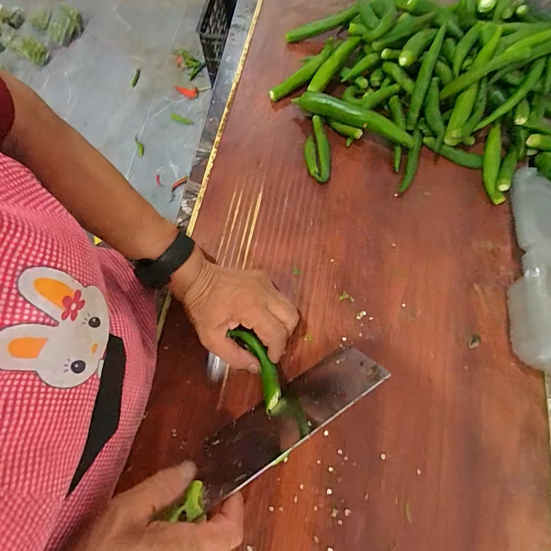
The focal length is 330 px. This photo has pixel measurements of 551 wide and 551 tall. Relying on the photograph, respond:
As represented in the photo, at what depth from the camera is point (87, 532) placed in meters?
0.219

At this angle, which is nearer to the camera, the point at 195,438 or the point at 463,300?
the point at 195,438

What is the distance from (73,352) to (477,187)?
0.474 metres

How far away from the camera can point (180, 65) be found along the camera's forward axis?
5.020ft

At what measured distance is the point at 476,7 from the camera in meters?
0.444

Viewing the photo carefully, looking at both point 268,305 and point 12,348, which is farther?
point 268,305

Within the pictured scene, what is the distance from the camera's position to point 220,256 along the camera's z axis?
38.7 cm

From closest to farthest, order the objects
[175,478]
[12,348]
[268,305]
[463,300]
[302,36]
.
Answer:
1. [12,348]
2. [175,478]
3. [268,305]
4. [463,300]
5. [302,36]

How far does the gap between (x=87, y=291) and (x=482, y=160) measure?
18.28 inches

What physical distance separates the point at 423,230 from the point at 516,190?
0.108 metres

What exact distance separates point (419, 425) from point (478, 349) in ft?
0.327

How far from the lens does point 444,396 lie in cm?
34.6

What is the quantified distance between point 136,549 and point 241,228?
30.4 centimetres

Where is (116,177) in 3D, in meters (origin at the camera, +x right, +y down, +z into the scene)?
(-0.144, -0.089, 0.282)

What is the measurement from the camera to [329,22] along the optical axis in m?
0.493

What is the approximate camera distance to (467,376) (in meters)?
0.351

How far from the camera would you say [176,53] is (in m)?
1.531

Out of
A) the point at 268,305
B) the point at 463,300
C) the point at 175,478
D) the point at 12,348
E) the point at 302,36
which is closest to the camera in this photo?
the point at 12,348

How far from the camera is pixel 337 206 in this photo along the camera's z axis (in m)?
0.422

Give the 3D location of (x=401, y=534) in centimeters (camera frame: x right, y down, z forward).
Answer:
(11.0, 22.8, 31.2)

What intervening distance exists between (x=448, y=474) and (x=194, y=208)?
39.4 cm

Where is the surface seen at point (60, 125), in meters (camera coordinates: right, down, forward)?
(-0.175, -0.122, 0.250)

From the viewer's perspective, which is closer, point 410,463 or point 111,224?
point 111,224
